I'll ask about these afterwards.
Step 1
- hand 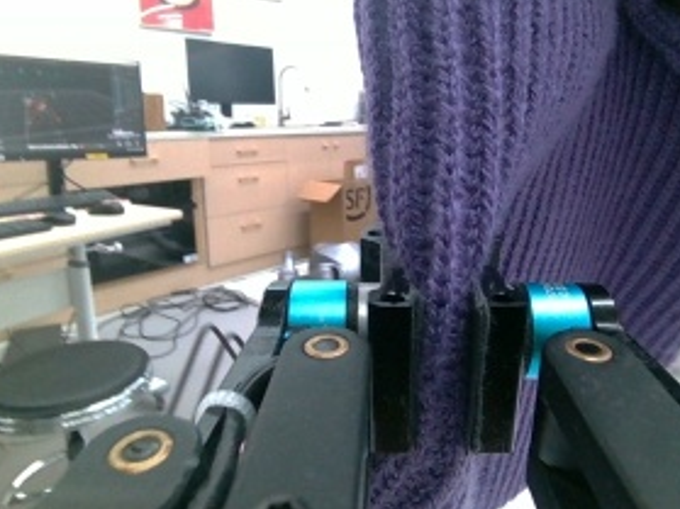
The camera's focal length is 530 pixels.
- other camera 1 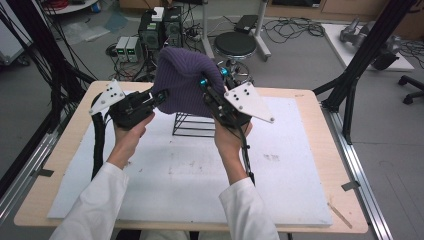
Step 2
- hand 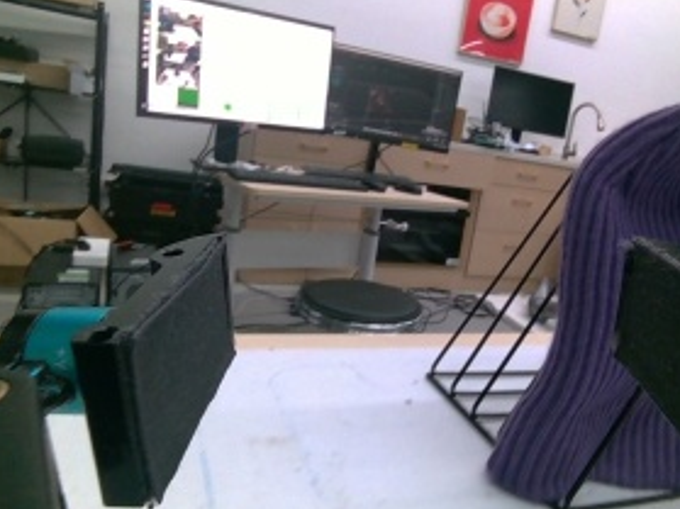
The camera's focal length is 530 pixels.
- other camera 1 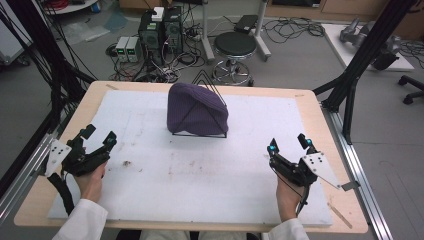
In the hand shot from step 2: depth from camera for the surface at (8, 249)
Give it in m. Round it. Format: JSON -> {"estimate_m": 2.2}
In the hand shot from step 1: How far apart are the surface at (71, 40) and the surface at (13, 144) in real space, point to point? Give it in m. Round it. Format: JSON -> {"estimate_m": 1.5}
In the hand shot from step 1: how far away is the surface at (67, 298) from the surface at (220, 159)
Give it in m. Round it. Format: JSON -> {"estimate_m": 1.3}
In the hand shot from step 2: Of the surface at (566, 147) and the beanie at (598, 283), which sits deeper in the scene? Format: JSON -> {"estimate": "surface at (566, 147)"}
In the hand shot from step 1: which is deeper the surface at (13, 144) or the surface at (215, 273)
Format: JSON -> {"estimate": "surface at (215, 273)"}
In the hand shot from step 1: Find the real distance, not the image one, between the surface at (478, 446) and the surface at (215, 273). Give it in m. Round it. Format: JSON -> {"estimate_m": 3.1}
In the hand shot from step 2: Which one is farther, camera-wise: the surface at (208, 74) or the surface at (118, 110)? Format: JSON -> {"estimate": "surface at (118, 110)"}
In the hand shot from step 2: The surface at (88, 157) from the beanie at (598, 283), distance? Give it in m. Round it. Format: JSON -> {"estimate_m": 3.1}
